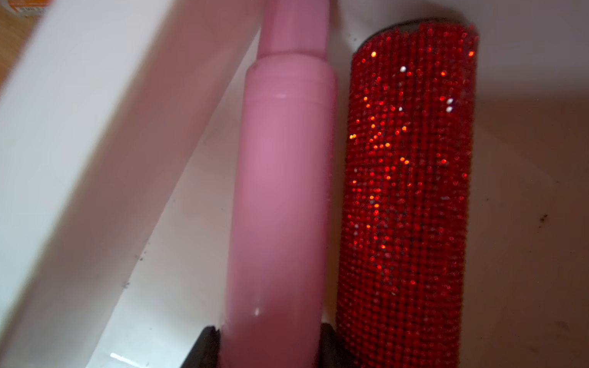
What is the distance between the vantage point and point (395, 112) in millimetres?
78

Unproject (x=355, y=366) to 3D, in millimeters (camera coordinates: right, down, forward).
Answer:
(17, 49, 75)

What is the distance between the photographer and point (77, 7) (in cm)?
3.7

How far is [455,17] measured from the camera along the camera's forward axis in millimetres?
86

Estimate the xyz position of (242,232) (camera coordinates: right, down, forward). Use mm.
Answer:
(-15, 13, 72)

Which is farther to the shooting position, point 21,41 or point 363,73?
point 21,41

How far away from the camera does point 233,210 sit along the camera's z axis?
0.250 ft

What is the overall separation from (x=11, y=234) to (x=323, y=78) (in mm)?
75

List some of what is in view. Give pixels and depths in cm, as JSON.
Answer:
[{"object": "pink microphone", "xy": [284, 187], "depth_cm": 7.2}, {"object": "red glittery cylinder", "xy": [408, 206], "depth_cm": 7.6}]

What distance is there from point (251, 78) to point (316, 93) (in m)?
0.019

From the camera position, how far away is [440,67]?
7.7 centimetres

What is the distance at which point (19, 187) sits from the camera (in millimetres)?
35

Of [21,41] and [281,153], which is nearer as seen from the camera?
[281,153]

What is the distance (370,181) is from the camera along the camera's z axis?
80 mm

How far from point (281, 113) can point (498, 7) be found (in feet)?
0.219

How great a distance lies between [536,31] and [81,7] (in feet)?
0.365

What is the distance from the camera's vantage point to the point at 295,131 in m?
0.073
